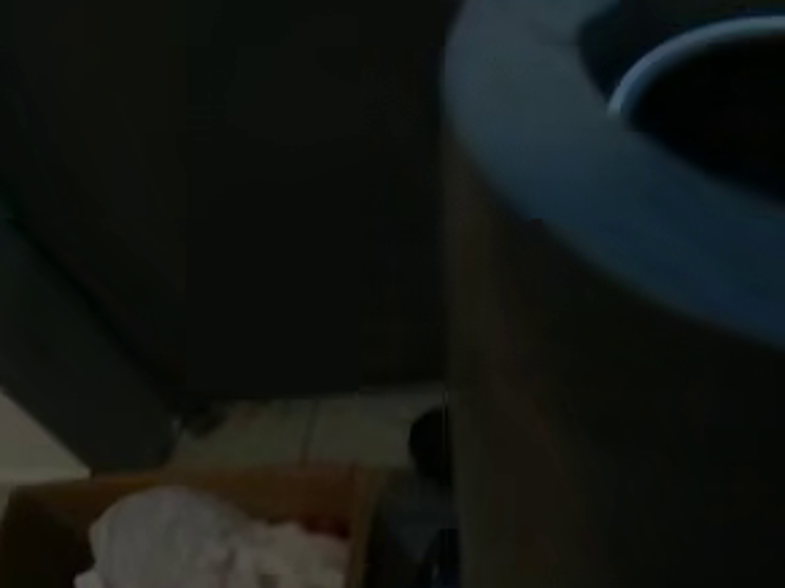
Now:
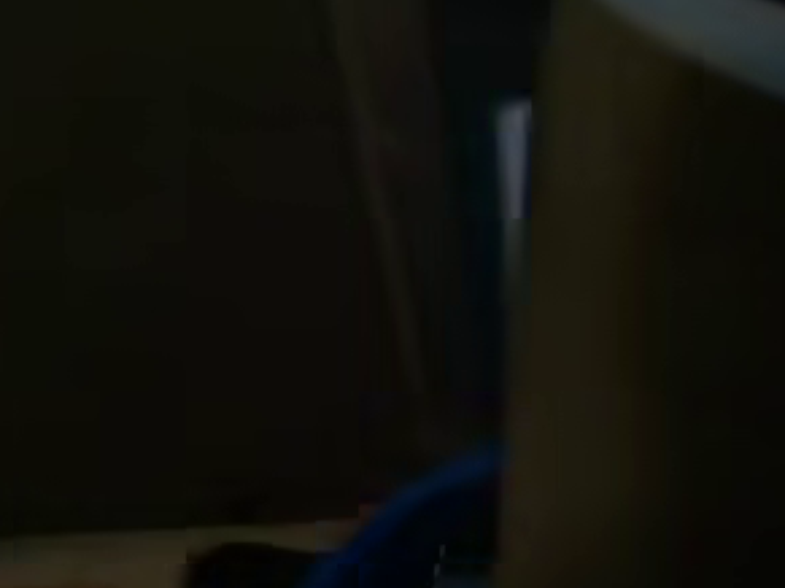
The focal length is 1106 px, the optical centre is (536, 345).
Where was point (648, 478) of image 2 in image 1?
on the gripper
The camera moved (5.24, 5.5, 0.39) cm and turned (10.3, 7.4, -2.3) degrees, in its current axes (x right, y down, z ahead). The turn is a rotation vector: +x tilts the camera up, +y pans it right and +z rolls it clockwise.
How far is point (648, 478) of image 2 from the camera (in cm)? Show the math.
In image 1: it moves with the camera, so can't triangulate
Depth by eye: about 6.1 cm
